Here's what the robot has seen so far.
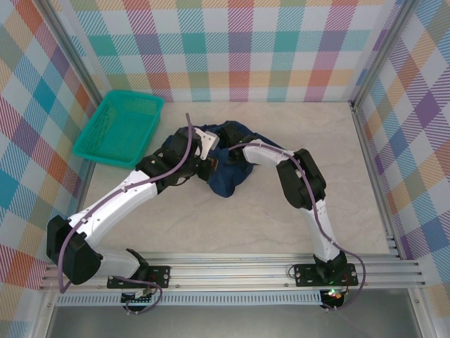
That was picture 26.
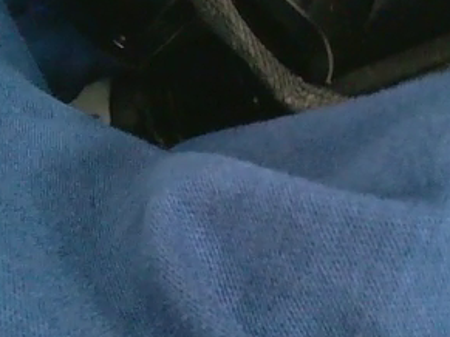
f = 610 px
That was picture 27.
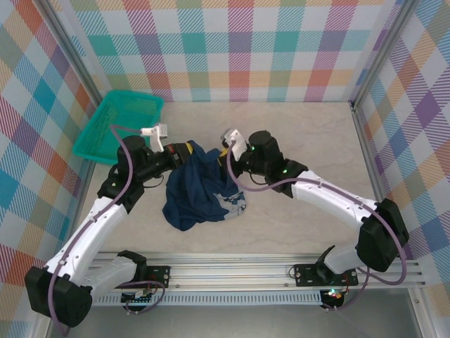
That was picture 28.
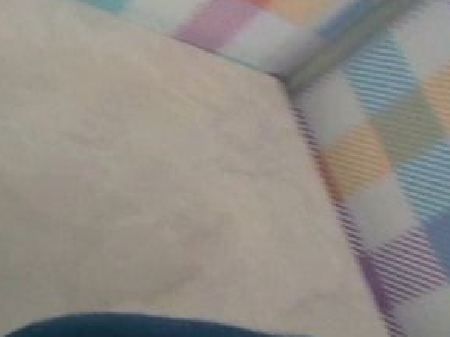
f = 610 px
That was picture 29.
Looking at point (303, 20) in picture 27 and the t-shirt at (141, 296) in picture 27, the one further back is point (303, 20) in picture 27.
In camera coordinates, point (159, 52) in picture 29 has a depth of 714 mm.
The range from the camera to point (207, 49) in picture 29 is 831 mm.
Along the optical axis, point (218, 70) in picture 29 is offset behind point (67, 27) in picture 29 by 186 mm.
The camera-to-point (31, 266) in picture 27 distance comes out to 64 mm.
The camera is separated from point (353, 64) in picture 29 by 919 mm.
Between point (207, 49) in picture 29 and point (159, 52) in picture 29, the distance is 131 mm.
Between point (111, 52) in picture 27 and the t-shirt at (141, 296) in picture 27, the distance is 96 mm.
